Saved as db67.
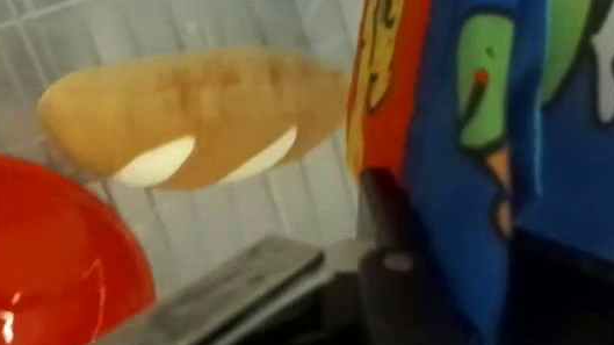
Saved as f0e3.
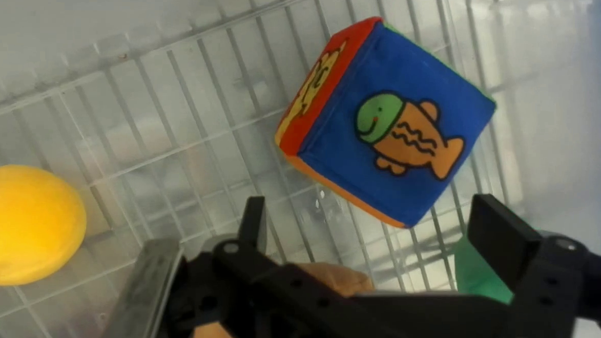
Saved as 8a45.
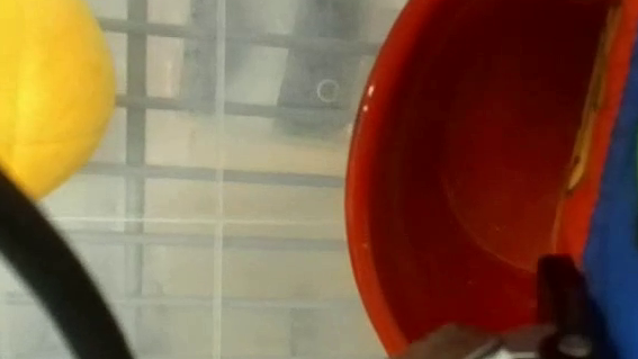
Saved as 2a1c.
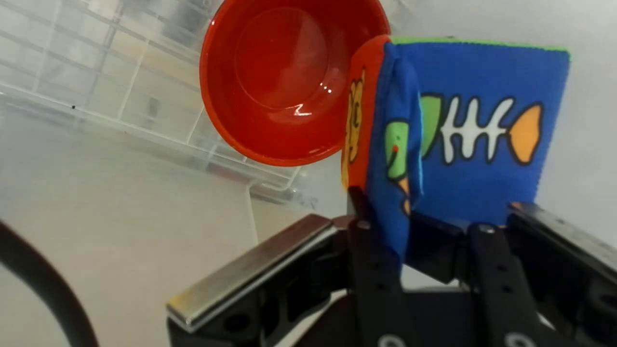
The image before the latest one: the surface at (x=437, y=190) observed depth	9 inches
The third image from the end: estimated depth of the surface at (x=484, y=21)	10 inches
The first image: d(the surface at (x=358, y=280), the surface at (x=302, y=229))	13 inches
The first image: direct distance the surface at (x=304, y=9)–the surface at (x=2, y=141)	6 inches
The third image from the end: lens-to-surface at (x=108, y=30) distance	9 inches
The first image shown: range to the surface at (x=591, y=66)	5 inches
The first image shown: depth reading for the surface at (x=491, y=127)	5 inches
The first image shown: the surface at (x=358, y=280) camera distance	5 inches
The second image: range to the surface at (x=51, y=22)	9 inches
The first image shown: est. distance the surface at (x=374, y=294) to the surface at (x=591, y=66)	2 inches
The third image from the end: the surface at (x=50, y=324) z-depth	10 inches
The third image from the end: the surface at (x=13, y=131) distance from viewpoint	9 inches
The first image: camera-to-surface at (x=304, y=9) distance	16 inches
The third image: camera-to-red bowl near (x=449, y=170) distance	9 inches
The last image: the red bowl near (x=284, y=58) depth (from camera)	12 inches
